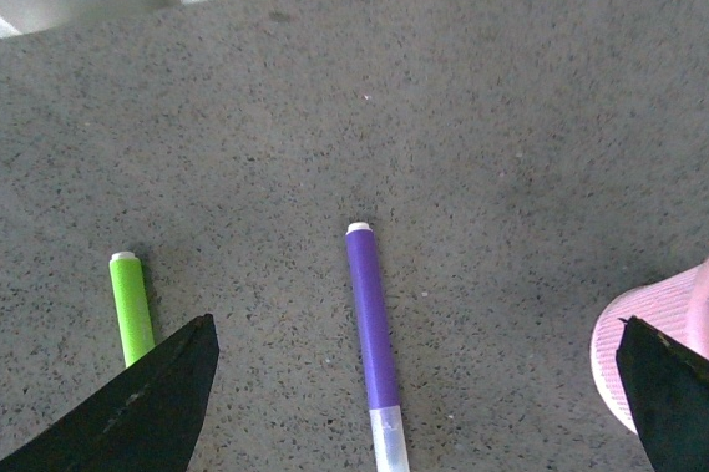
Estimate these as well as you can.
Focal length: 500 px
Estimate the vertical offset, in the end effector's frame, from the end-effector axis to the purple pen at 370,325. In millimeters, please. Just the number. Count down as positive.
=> 101
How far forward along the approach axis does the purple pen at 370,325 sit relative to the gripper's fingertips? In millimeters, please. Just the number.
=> 122
